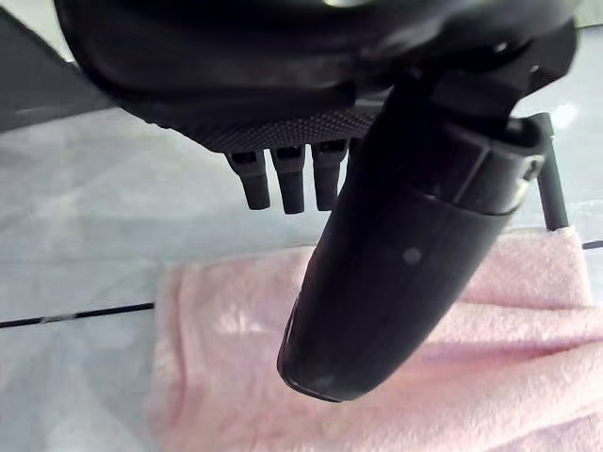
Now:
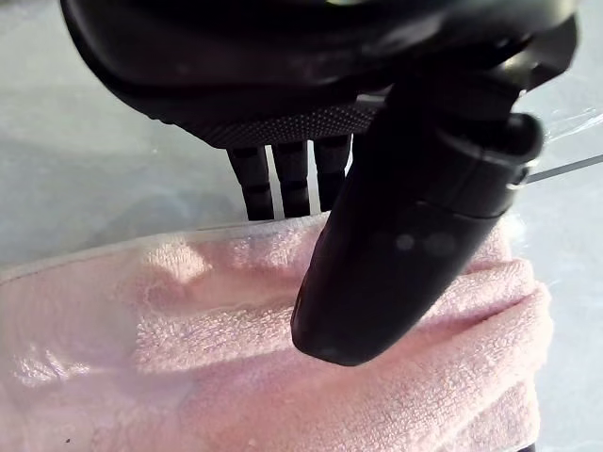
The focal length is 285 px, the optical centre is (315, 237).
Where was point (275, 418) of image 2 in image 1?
hidden
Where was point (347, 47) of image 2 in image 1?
on the gripper
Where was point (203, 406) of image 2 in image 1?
hidden
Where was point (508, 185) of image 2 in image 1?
on the gripper
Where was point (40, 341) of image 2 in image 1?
[240, 266]
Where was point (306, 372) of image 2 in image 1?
hidden
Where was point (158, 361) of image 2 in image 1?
hidden
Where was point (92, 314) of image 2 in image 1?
[274, 253]
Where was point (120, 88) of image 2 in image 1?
on the gripper
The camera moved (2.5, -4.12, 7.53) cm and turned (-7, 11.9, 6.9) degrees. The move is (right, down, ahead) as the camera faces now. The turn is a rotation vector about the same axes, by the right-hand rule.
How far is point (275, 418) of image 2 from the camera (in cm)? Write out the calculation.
Same point in image 1: hidden, so can't triangulate
Depth by eye ≈ 12.1 cm
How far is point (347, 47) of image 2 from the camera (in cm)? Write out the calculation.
Same point in image 1: it moves with the camera, so can't triangulate
Depth by eye ≈ 4.4 cm
